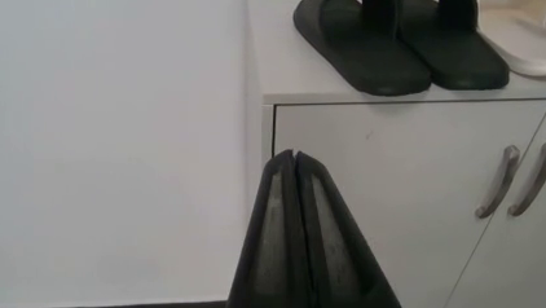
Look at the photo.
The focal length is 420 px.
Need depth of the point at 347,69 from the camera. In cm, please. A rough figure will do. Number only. 34
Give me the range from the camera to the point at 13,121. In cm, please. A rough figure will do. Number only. 63
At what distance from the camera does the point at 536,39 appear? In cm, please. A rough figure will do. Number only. 41
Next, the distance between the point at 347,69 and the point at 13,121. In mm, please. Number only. 533
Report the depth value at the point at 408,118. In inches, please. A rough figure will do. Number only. 14
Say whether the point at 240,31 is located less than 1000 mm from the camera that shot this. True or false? true
